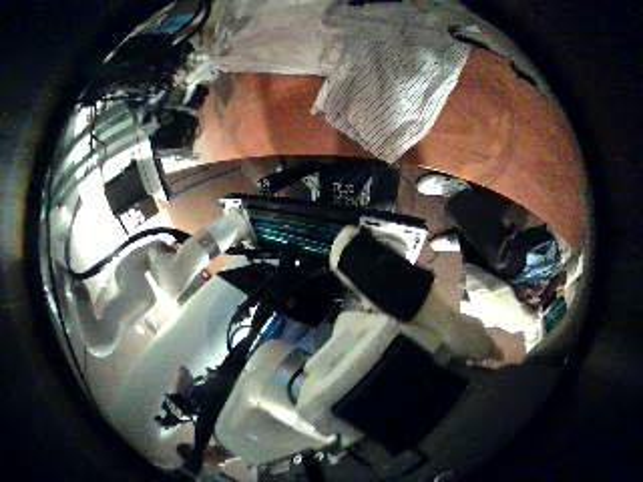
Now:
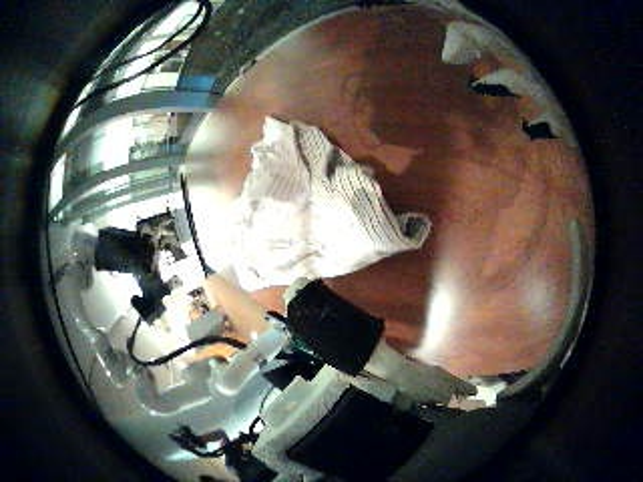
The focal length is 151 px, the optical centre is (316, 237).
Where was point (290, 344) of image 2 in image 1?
[248, 233]
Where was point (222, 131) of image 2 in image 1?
out of view
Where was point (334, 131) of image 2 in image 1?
out of view
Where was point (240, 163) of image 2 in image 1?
out of view
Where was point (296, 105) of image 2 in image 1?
out of view
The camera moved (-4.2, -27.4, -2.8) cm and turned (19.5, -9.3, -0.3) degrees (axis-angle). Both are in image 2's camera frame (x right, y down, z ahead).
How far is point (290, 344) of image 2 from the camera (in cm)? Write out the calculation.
Same point in image 1: (248, 233)
Lens distortion: too large to triangulate
Depth ≈ 52.1 cm
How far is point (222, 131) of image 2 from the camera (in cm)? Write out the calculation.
Same point in image 1: out of view, so can't triangulate
Depth ≈ 30.6 cm
